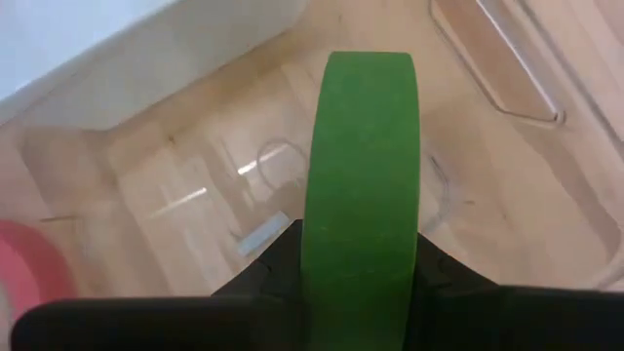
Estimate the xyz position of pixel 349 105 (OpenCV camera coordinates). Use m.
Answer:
(0.010, -0.017, 0.076)

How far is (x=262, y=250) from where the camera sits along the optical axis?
201 millimetres

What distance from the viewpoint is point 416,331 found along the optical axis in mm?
67

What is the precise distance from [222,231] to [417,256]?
0.152m

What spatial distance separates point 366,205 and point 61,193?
23.0cm

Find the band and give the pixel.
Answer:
(362,185)

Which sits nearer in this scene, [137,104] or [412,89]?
[412,89]

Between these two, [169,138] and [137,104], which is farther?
[169,138]

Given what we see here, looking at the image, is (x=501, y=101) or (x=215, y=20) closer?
(x=215, y=20)

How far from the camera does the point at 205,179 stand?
0.206m

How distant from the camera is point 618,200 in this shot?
193mm

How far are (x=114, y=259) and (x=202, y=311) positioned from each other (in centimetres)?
21.1

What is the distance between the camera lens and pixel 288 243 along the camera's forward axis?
8.3 centimetres

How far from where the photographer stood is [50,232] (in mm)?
209

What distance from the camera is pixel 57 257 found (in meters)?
0.200

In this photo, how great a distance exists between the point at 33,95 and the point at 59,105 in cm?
1.6

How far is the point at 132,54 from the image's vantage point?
0.137m

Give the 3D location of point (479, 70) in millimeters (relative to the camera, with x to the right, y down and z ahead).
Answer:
(109, -68, 200)
